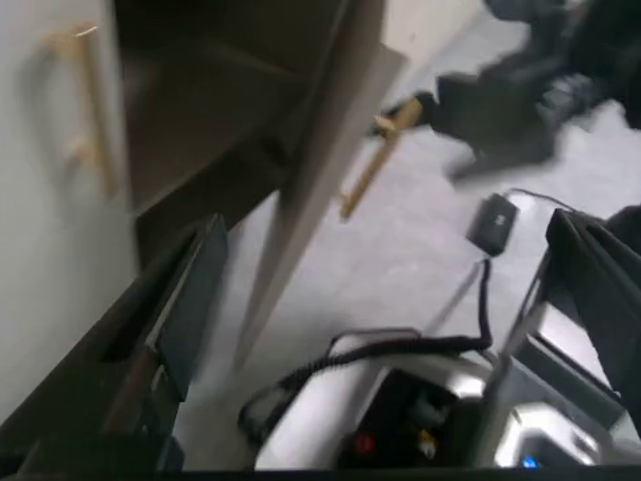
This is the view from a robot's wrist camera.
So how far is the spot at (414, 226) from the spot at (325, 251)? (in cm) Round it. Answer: About 27 centimetres, straight-line.
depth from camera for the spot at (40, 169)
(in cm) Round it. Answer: Depth: 27 centimetres.
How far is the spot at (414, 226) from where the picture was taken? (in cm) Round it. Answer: Around 111 centimetres.
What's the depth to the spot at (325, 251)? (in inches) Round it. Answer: The spot at (325, 251) sits about 39 inches away.
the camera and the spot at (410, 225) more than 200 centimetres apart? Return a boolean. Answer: false
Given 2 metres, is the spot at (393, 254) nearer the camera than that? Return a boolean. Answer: true
